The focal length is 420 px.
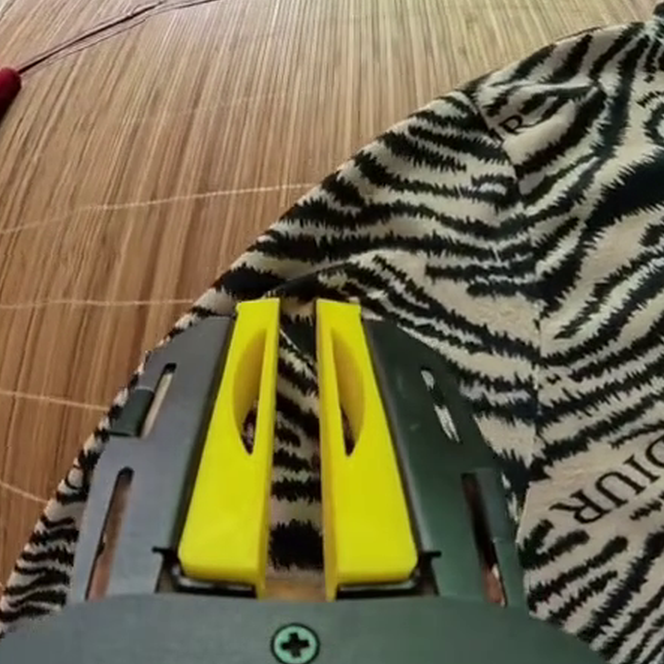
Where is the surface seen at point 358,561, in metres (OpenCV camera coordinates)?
(0.005, 0.038, 0.065)

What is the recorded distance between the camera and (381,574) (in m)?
0.063

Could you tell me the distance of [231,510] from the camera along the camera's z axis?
69 mm

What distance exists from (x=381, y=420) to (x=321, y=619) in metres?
0.045

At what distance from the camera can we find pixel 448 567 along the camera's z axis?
2.50 inches

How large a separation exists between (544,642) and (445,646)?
16mm

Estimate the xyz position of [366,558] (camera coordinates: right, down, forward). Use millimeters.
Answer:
(6, 38, 65)

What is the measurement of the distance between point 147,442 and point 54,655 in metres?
0.044

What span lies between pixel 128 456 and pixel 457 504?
63mm

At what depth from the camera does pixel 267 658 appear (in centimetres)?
4.5

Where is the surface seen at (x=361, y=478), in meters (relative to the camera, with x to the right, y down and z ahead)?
(0.006, 0.028, 0.077)

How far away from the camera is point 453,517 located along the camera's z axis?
0.071 m

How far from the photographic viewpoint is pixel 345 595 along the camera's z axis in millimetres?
63

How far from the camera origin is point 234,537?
6.6 centimetres

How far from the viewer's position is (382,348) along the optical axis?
106 millimetres

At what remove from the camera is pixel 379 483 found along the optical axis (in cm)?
7.7

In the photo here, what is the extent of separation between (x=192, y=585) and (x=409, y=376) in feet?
0.210
